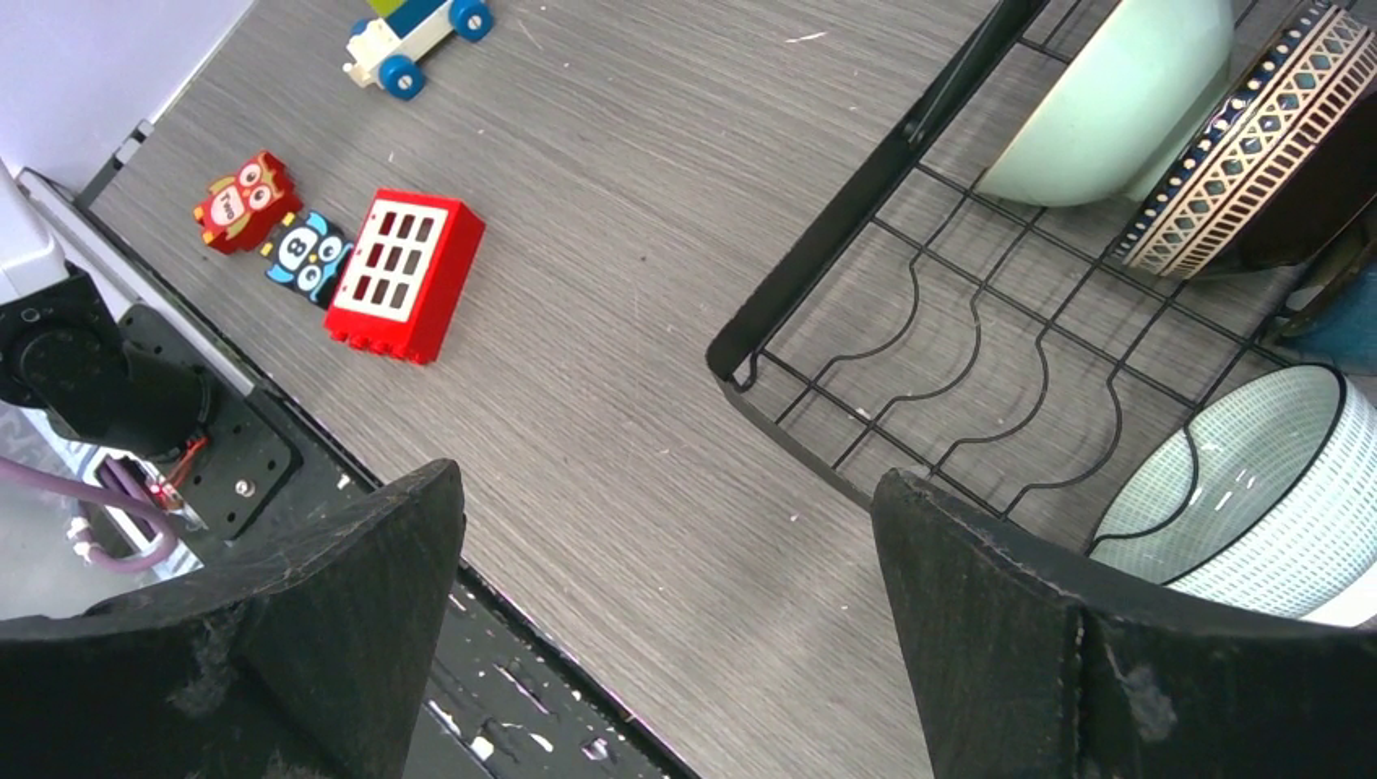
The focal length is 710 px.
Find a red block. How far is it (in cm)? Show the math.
Location: (388, 315)
Edges: (375, 352), (433, 197)
Apparent size = sqrt((433 - 375)^2 + (352 - 197)^2) = 165 px
True size: about 10.0 cm
Distance from the camera = focal length * true size / apparent size = 710 * 10.0 / 165 = 43.0 cm
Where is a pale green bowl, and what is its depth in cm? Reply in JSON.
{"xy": [1126, 106], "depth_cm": 26.6}
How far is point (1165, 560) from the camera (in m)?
0.29
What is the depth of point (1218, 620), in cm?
6.8
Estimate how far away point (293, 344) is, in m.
0.47
